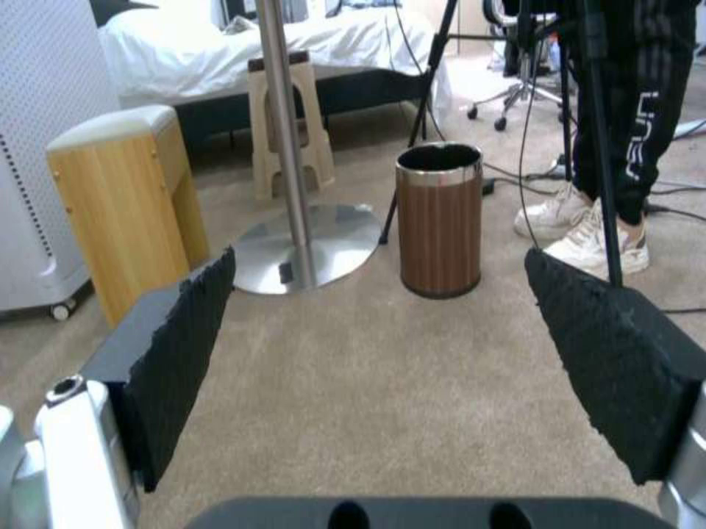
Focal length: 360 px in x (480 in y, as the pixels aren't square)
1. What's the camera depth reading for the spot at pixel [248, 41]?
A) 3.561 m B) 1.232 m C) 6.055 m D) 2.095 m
D) 2.095 m
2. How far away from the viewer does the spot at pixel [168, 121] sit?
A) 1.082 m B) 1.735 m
A) 1.082 m
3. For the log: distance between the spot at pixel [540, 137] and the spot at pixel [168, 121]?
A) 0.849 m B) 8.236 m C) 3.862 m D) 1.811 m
D) 1.811 m
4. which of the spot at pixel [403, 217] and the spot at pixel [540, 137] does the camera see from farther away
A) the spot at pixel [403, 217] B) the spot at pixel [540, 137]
B) the spot at pixel [540, 137]
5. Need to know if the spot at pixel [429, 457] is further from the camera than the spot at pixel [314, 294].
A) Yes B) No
B) No
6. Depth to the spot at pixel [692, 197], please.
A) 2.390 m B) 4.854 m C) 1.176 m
C) 1.176 m
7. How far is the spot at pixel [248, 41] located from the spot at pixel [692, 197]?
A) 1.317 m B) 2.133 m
B) 2.133 m
